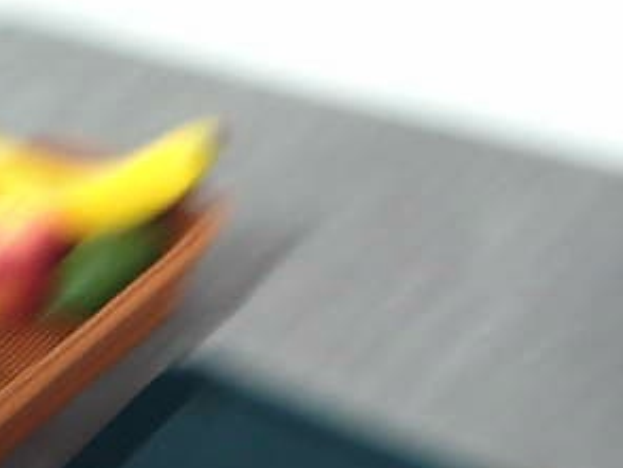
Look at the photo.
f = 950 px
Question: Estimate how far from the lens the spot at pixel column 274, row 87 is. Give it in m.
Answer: ~0.893 m

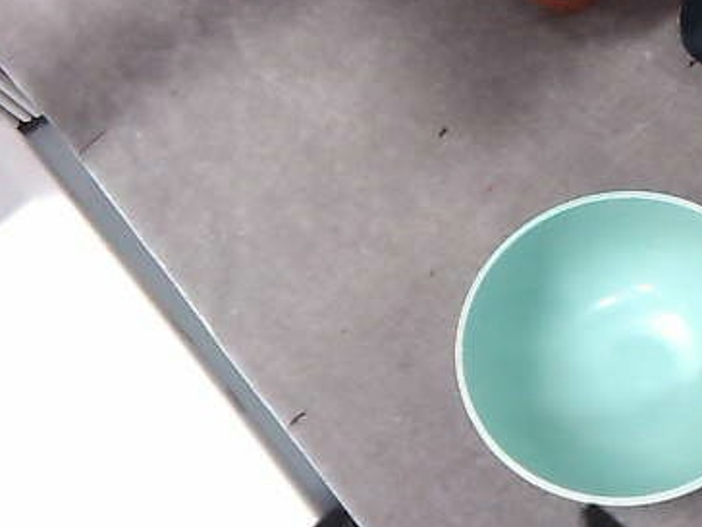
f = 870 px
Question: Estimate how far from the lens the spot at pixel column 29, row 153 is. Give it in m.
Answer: ~0.546 m

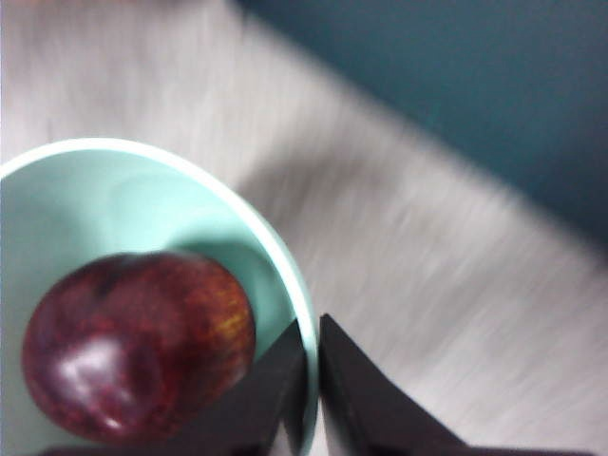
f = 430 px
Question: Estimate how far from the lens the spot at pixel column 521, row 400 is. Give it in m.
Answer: ~0.170 m

